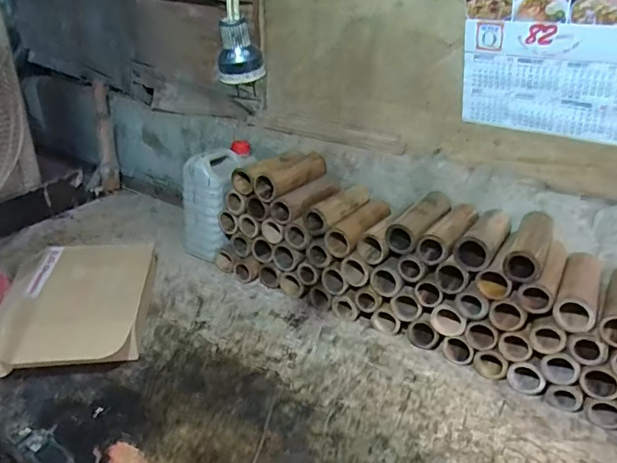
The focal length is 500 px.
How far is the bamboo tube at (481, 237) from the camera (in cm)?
84.5
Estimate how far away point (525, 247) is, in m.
0.797
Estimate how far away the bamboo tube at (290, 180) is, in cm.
101.7
